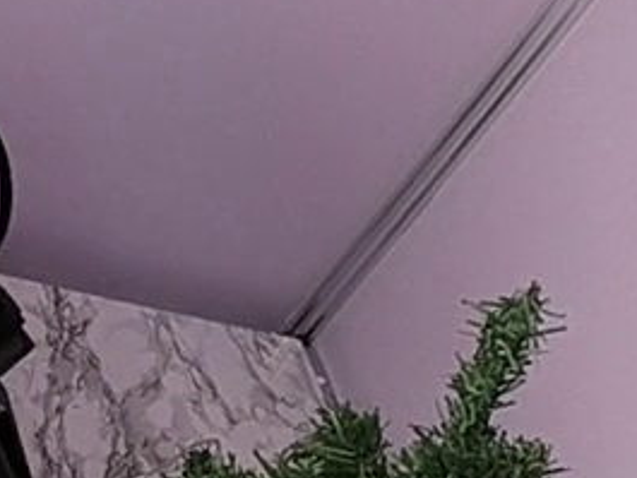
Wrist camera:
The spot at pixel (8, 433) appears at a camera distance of 30 cm.
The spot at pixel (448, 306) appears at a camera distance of 97 cm.
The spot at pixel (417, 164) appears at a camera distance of 104 cm.
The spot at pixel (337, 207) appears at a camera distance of 104 cm.
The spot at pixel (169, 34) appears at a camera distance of 80 cm.
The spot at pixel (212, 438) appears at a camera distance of 87 cm.
